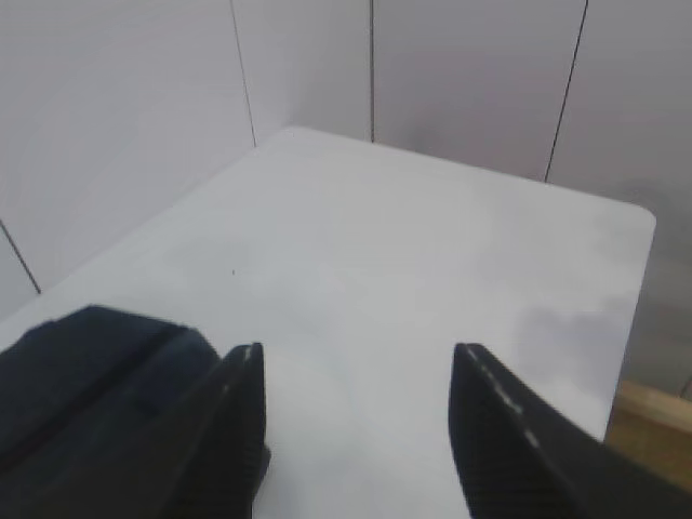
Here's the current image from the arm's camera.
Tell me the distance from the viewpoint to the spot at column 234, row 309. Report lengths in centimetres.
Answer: 52
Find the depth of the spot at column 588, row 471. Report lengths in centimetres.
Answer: 7
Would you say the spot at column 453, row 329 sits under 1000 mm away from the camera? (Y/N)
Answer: Y
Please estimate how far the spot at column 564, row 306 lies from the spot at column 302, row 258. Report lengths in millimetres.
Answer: 273
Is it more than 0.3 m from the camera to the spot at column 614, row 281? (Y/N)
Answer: Y
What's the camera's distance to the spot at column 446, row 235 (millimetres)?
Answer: 609
